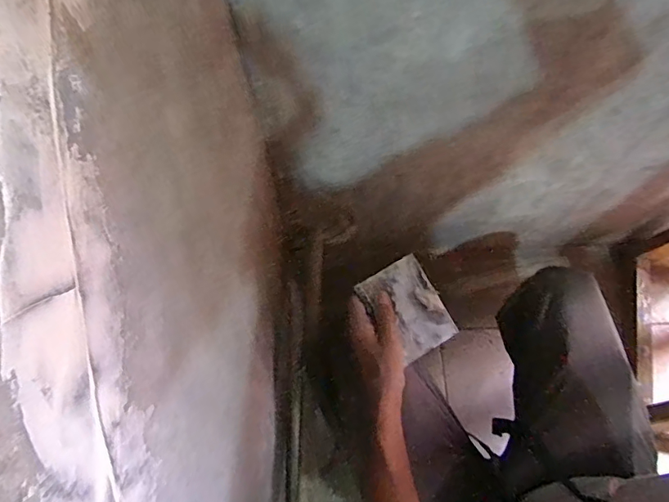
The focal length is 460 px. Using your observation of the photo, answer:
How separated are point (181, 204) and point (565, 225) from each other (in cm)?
78.9

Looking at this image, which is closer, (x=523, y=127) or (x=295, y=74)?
(x=295, y=74)

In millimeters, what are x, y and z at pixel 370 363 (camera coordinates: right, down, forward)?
(43, 136, 554)

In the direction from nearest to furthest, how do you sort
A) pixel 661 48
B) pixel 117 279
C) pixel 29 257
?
1. pixel 29 257
2. pixel 117 279
3. pixel 661 48

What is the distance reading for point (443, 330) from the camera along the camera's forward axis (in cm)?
58.9

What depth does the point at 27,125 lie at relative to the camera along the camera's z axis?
5.75 inches

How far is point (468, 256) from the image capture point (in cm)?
94.0

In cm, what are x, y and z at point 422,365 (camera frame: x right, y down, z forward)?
(17.2, 22.3, 89.3)

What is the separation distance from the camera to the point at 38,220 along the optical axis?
0.489 feet

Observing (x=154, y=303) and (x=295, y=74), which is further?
(x=295, y=74)

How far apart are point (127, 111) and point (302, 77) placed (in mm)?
307

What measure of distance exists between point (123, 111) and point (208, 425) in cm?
22.3

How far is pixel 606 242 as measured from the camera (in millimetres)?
918

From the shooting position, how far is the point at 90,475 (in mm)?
175

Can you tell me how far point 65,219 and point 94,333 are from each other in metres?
0.047

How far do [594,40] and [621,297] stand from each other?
59.1cm

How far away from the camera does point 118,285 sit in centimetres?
20.3

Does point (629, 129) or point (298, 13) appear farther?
point (629, 129)

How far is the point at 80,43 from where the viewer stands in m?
0.178

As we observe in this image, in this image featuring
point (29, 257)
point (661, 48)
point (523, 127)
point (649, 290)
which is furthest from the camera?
point (649, 290)

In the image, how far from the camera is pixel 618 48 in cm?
49.1

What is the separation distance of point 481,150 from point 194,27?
0.444 m

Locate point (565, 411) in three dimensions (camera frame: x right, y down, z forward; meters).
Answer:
(0.313, 0.217, 0.618)
